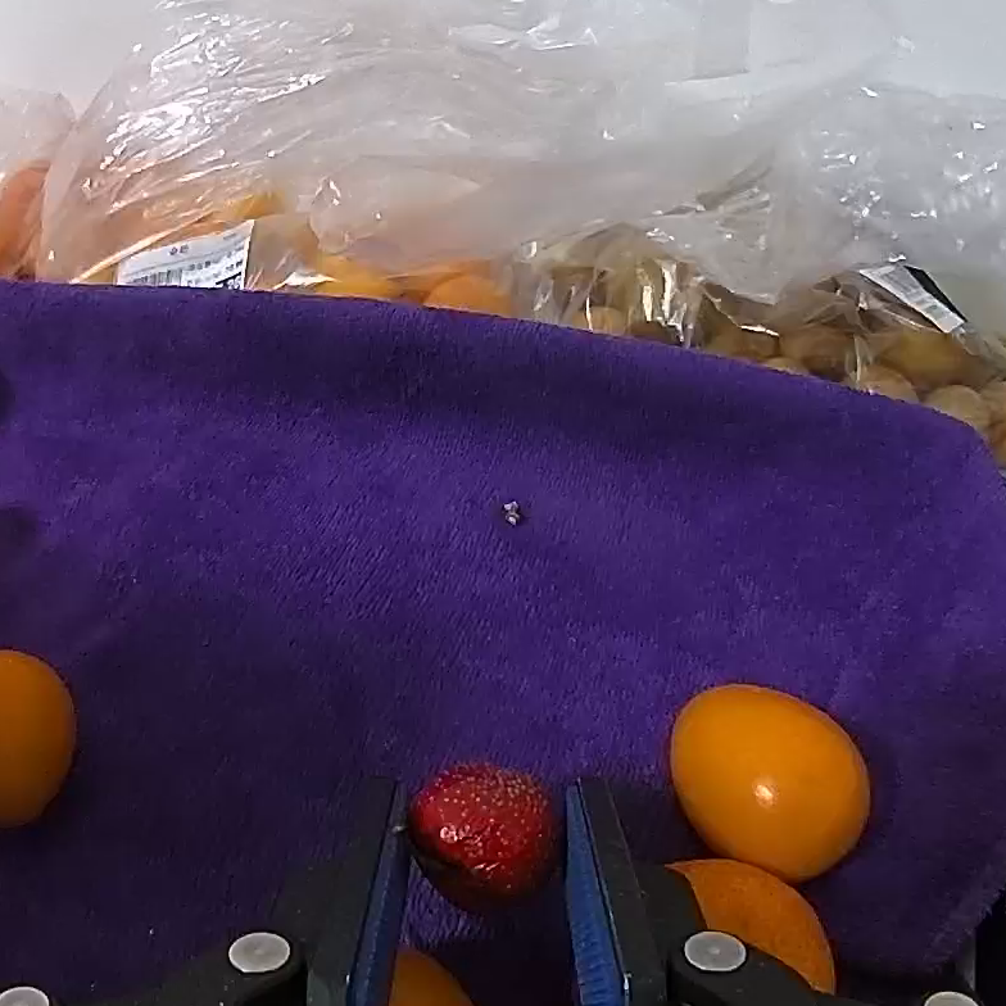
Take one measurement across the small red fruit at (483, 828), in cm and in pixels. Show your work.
Physical size: about 2.2 cm
Edges: (473, 764), (497, 907)
Size in pixels = sqrt((497 - 473)^2 + (907 - 764)^2) = 145 px
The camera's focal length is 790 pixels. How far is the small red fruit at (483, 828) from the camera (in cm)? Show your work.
Depth = focal length * physical size / size in pixels = 790 * 2.2 / 145 = 12.0 cm
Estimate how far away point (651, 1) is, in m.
0.16
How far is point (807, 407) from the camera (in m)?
0.17
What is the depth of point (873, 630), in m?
0.16
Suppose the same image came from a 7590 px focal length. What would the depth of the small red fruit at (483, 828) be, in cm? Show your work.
Depth = focal length * physical size / size in pixels = 7590 * 2.2 / 145 = 115.2 cm
